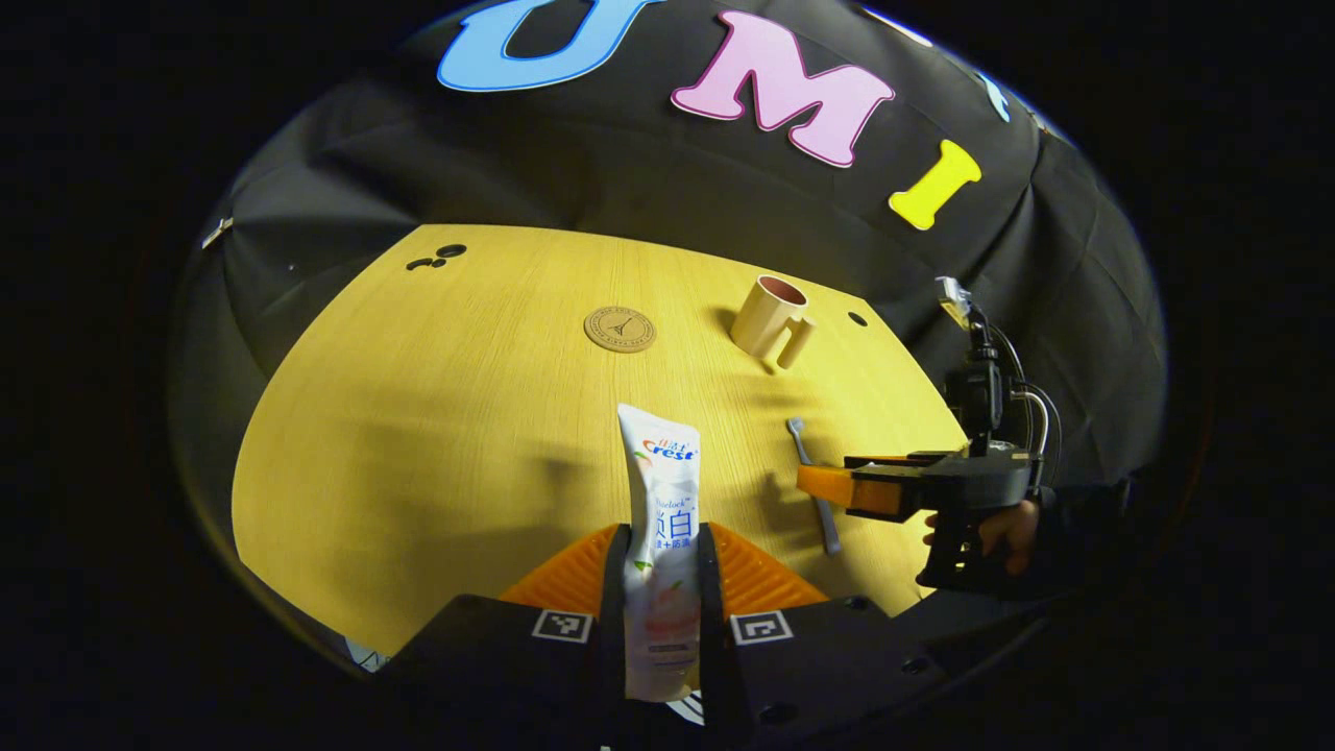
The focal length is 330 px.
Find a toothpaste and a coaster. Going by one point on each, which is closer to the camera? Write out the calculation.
Toothpaste: pixel (660, 441), depth ≈ 13.6 cm
Coaster: pixel (619, 326), depth ≈ 40.6 cm
Compare the depths: 13.6 < 40.6
Closer to the camera: toothpaste
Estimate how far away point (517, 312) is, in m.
0.378
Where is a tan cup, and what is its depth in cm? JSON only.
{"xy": [772, 311], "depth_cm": 39.3}
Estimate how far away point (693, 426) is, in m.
0.333
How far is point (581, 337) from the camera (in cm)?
37.8
